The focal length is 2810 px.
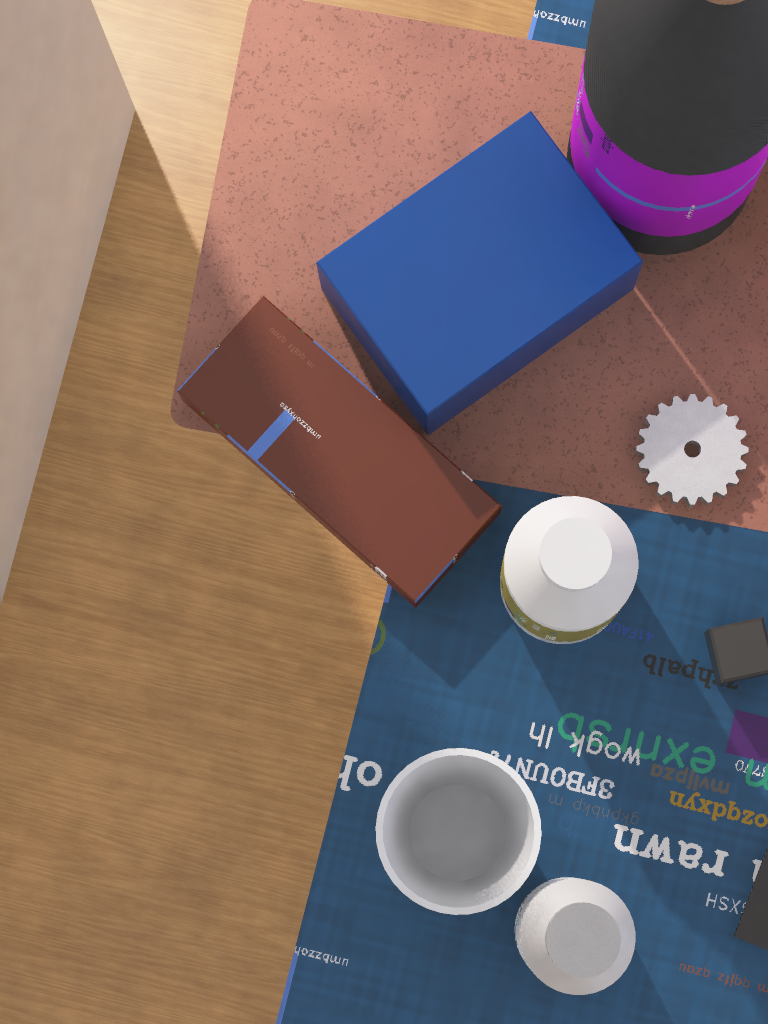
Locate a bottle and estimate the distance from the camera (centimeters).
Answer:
(575, 935), 113.0 centimeters

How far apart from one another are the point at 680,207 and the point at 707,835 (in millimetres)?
286

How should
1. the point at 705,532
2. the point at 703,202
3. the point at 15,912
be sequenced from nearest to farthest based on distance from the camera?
the point at 703,202, the point at 705,532, the point at 15,912

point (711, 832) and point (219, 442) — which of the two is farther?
point (219, 442)

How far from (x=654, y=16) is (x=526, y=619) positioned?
0.30 meters

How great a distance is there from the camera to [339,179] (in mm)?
1314

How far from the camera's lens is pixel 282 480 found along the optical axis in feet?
4.16

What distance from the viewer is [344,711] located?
201.7 centimetres

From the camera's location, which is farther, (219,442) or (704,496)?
(219,442)

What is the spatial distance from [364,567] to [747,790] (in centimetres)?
77.8

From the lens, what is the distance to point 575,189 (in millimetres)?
1248

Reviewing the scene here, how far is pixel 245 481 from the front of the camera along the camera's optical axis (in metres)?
2.04

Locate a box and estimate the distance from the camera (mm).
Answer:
(479, 272), 1244 mm

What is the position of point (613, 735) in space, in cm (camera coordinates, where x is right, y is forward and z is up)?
(10.5, 128.1, -10.2)

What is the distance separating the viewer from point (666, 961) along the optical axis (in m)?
1.27

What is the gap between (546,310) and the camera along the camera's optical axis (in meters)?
1.24

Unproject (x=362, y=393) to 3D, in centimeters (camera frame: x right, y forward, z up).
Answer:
(-1.0, 127.3, 5.4)

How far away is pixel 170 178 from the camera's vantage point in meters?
2.07

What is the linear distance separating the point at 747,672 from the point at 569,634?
0.292ft
